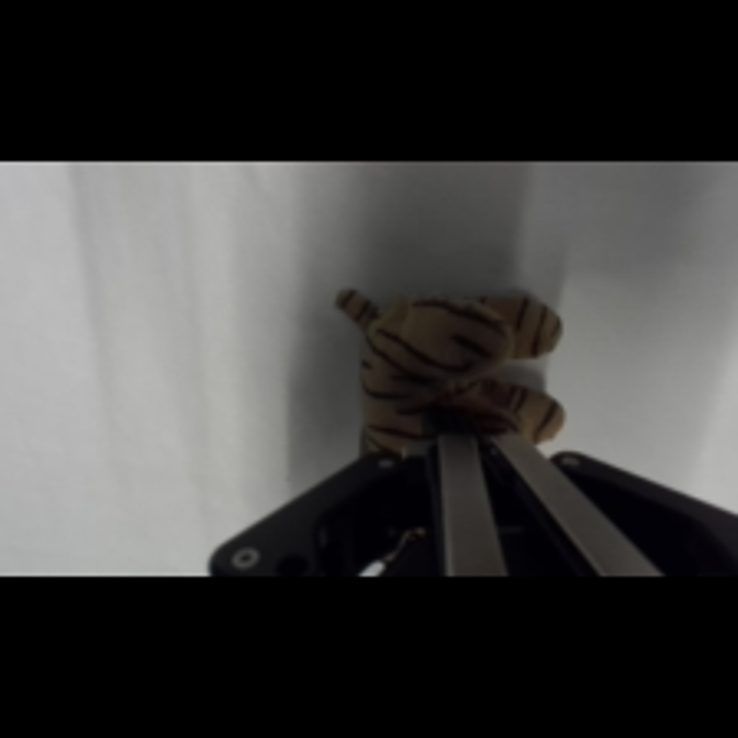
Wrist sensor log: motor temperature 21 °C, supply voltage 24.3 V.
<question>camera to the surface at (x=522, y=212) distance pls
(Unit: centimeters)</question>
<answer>18.9 cm</answer>
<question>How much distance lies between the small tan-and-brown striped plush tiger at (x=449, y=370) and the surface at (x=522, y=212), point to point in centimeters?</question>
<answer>9.7 cm</answer>
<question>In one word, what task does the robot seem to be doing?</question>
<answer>Grasping</answer>
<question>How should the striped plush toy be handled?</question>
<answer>Hold it gently but securely around its body, since it is soft and can be squashed.</answer>
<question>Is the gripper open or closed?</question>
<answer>The gripper's fingers look closed or nearly closed.</answer>
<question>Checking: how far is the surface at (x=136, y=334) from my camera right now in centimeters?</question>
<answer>20.9 cm</answer>
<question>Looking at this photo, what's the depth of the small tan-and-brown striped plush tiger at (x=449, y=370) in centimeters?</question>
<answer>14.8 cm</answer>
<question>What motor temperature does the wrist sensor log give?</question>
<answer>The motor temperature is 21 °C.</answer>
